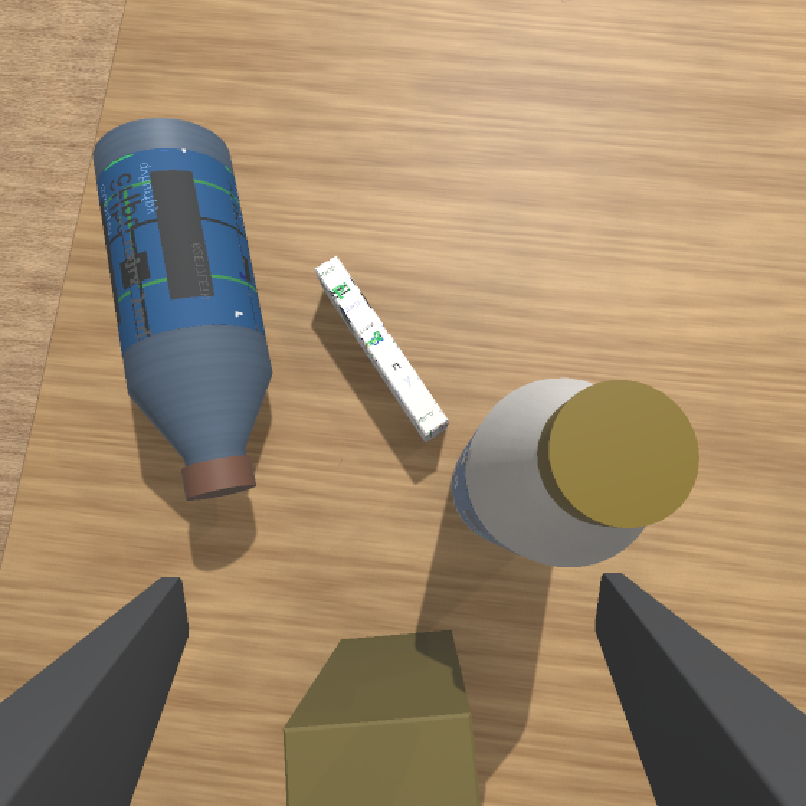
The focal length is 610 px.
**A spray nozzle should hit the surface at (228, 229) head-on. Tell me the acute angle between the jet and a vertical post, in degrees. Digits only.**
63

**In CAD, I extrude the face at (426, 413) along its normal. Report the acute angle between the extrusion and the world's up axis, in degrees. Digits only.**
0

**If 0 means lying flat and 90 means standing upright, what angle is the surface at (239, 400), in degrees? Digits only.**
60

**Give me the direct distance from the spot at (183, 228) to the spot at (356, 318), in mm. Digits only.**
83

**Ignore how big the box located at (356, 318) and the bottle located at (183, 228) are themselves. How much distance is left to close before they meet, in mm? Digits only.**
28

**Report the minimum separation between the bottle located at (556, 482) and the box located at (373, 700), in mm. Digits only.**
44

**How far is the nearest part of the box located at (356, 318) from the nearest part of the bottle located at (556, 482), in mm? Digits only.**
13

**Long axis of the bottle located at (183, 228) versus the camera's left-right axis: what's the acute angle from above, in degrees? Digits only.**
77

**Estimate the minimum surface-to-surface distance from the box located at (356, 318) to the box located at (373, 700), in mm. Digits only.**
88

